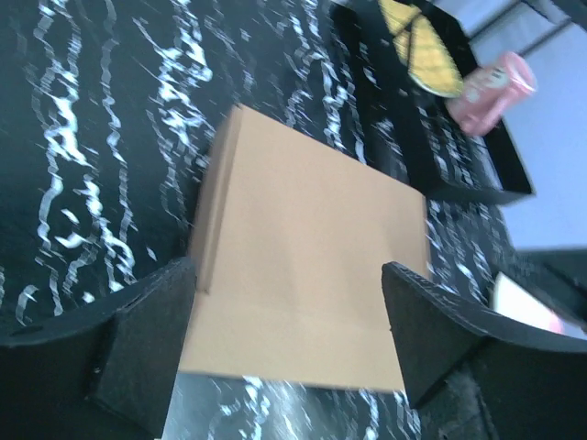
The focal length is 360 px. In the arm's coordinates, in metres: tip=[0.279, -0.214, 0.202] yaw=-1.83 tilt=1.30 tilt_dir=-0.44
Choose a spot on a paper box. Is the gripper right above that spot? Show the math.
Paper box: pixel (298, 228)
Spot straight below the gripper: (166, 317)
Offset right in the picture ≈ 0.089 m
Offset up in the picture ≈ 0.078 m
Picture right, in the arm's axes = (cos(yaw), sin(yaw)) = (cos(-1.83), sin(-1.83)) = (-0.256, -0.967)
Picture up, in the arm's axes = (-sin(yaw), cos(yaw)) = (0.967, -0.256)
Move = offset right · picture right + offset up · picture up = 0.089 · (-0.256, -0.967) + 0.078 · (0.967, -0.256) = (0.053, -0.106) m
Goal = tip + move = (0.279, -0.214) + (0.053, -0.106) = (0.332, -0.320) m
Distance to move = √(0.053² + (-0.106)²) = 0.119 m
Lined up (within 0.02 m)? 0.119 ≥ 0.02, so no
